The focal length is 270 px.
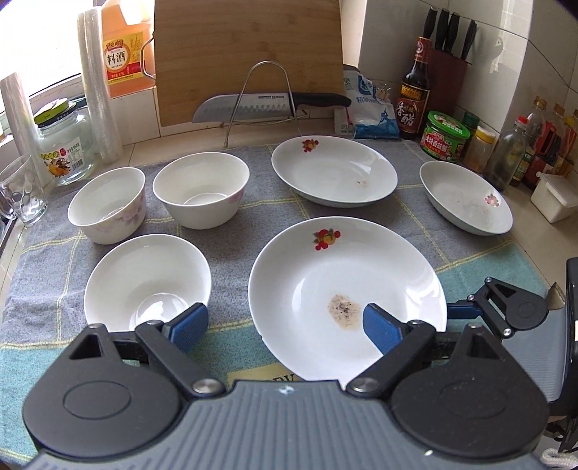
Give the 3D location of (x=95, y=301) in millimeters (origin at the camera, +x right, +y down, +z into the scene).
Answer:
(-156, 49, 178)

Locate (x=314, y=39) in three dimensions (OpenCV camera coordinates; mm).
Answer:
(56, -388, 408)

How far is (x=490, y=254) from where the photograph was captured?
30.9 cm

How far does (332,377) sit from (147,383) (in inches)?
6.37

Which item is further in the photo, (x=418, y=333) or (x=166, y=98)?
(x=166, y=98)

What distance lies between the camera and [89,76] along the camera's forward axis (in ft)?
0.955

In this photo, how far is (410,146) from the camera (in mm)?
509

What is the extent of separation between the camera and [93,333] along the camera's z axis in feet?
0.252

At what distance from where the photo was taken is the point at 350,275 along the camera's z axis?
0.880 ft

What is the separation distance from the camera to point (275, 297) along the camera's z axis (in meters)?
0.233

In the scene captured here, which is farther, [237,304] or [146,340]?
[237,304]

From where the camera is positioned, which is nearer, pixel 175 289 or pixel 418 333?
pixel 418 333

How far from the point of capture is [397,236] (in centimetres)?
27.2

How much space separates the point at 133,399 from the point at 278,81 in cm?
49.5

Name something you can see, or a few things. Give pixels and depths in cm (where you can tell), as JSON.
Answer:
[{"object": "wire rack", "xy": [267, 105]}, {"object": "jar", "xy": [66, 145], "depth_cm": 31.8}, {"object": "bamboo board", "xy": [249, 46], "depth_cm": 37.8}, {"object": "large white plate", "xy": [346, 300], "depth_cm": 24.7}, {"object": "glass", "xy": [21, 195]}]

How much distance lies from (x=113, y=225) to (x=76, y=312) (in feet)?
0.340

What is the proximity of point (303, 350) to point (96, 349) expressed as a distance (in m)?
0.163

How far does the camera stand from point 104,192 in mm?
298
